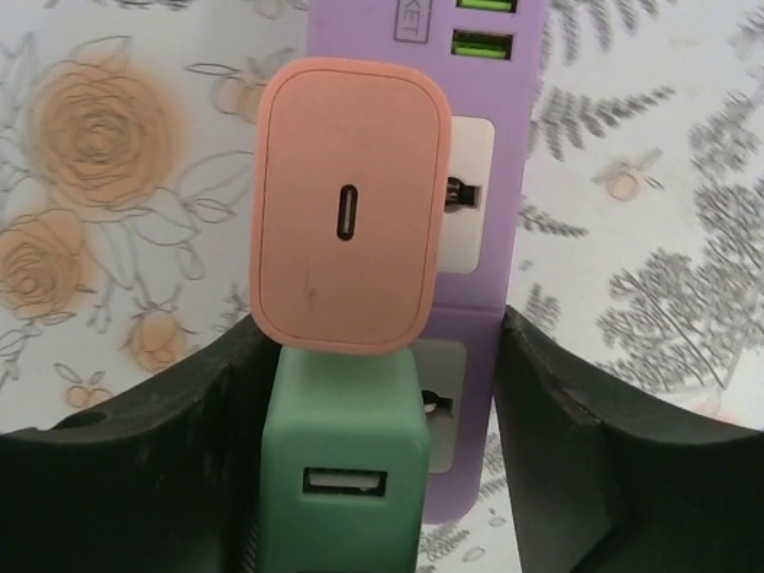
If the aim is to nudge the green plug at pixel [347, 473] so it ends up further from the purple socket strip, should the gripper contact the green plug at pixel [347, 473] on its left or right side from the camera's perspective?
right
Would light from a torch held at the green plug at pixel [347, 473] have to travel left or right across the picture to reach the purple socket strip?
right
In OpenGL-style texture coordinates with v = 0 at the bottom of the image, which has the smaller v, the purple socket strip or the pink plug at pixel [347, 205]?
the pink plug
